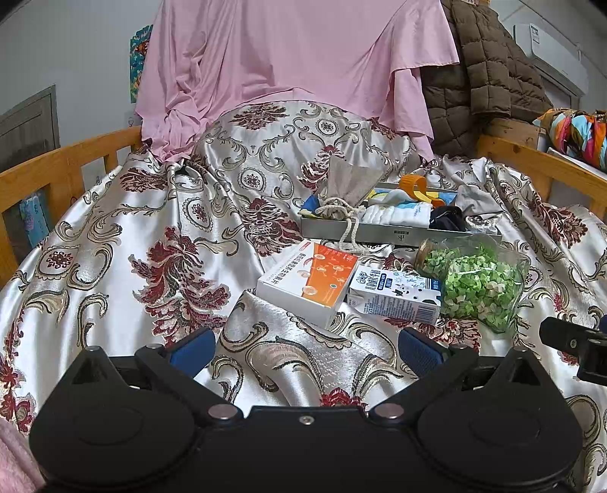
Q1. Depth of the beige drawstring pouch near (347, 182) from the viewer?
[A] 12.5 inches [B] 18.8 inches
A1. [B] 18.8 inches

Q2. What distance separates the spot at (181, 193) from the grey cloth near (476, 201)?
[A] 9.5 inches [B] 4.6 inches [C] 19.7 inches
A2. [C] 19.7 inches

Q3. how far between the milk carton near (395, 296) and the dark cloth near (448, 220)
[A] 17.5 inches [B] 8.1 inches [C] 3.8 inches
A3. [B] 8.1 inches

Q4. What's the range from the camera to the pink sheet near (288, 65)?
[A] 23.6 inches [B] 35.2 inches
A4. [B] 35.2 inches

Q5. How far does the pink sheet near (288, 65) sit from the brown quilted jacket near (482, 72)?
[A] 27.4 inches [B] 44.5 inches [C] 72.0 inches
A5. [A] 27.4 inches

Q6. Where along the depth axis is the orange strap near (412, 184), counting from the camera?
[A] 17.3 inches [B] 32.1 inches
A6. [A] 17.3 inches

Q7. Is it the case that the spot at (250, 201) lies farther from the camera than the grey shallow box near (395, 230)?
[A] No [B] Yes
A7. [B] Yes

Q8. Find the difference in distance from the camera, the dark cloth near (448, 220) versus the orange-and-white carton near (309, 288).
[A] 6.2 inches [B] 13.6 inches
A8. [A] 6.2 inches

